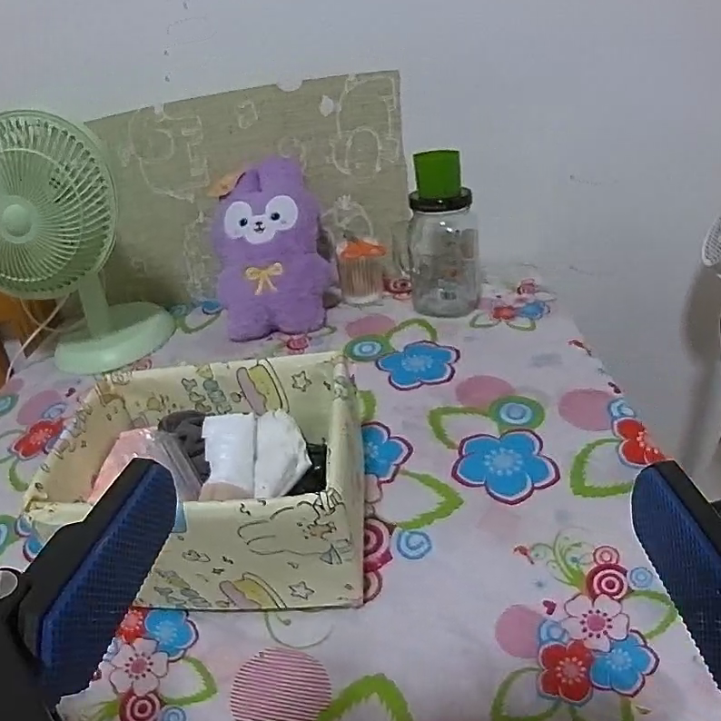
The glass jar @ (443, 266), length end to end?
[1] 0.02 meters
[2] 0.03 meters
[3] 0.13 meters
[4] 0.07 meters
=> 3
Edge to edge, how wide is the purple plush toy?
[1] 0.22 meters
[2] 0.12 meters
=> 2
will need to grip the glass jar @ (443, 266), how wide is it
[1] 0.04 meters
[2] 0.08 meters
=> 2
